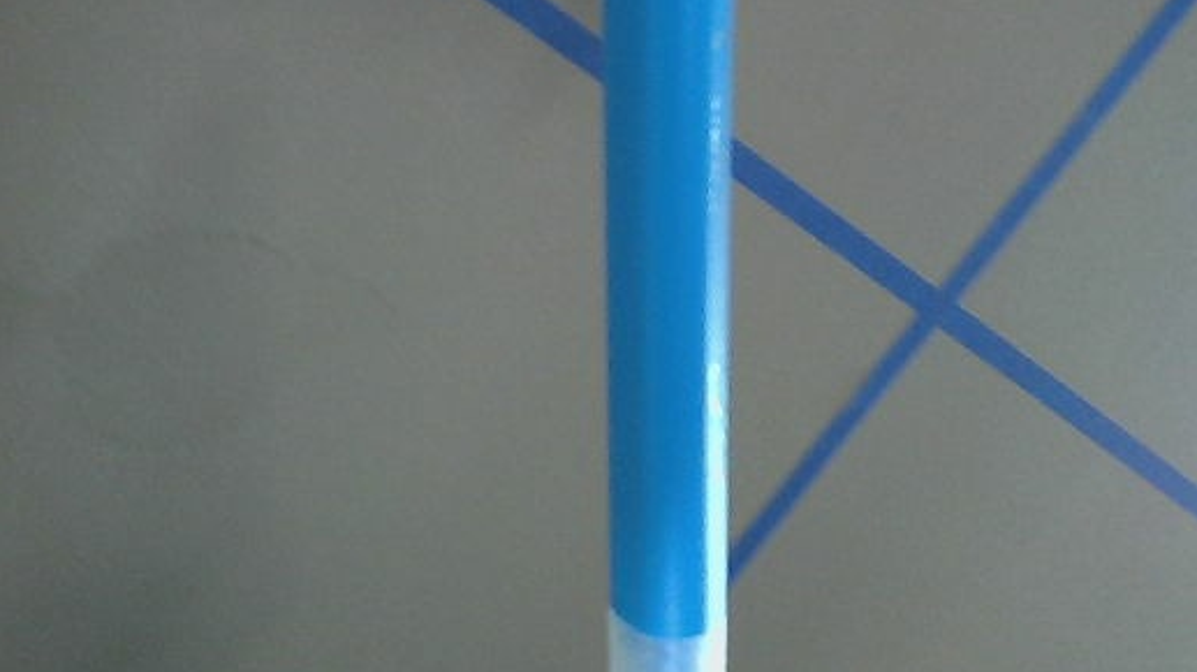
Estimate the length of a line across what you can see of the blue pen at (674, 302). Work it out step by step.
Real size ≈ 1.3 cm
Endpoints: (610, 302), (728, 302)
Size in the image = 728 - 610 = 118 px
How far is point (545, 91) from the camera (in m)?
0.296
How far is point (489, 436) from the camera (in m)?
0.322
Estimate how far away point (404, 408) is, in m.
0.312
